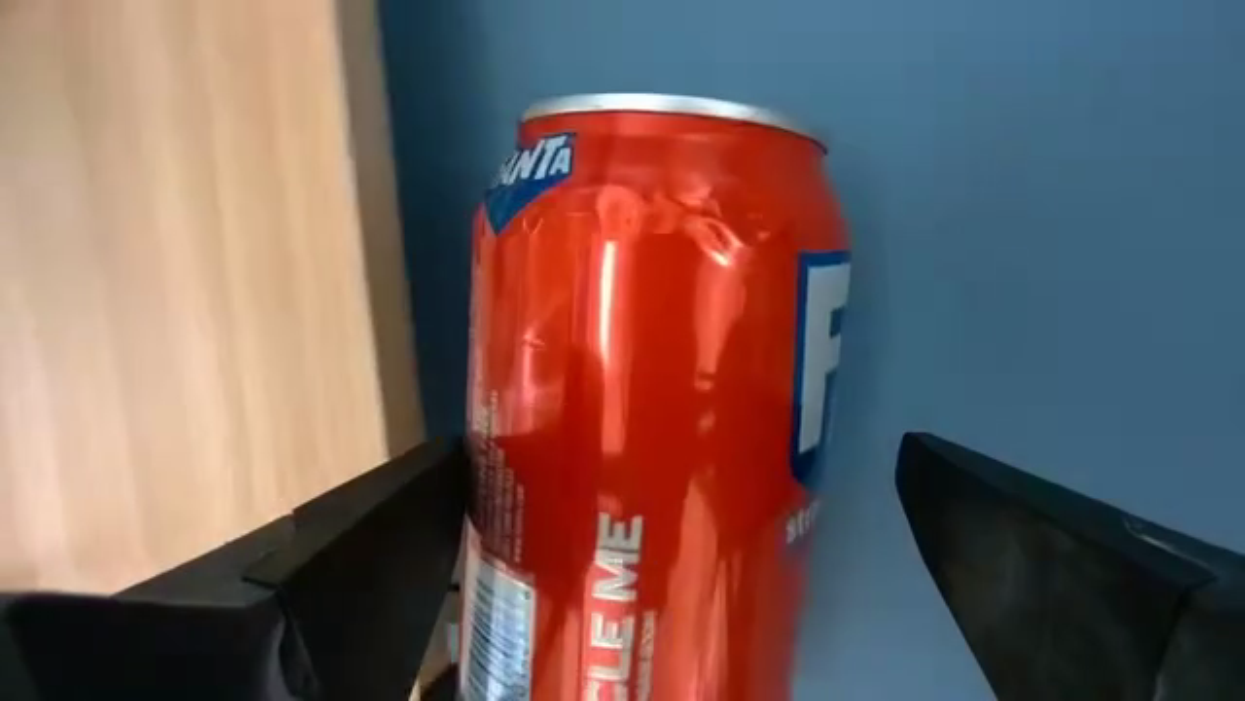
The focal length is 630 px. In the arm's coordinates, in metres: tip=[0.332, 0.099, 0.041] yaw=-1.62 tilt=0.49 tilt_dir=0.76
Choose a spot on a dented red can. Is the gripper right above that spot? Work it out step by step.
Dented red can: at (652, 370)
Going straight down, the gripper lands at: (686, 467)
Offset right in the picture ~ 0.005 m (as if seen from straight overhead; perspective puts the point's pixel left of the landing spot)
Offset up in the picture ~ 0.018 m
Picture right, in the arm's axes = (cos(yaw), sin(yaw)) = (cos(-1.62), sin(-1.62)) = (-0.049, -0.999)
Picture up, in the arm's axes = (-sin(yaw), cos(yaw)) = (0.999, -0.049)
Move = offset right * picture right + offset up * picture up = 0.005 * (-0.049, -0.999) + 0.018 * (0.999, -0.049) = (0.018, -0.006) m
Target = tip + move = (0.332, 0.099) + (0.018, -0.006) = (0.350, 0.093) m
Length of the move = sqrt(0.018**2 + (-0.006)**2) = 0.019 m
Lined up (within 0.02 m)? 0.019 < 0.02, so yes
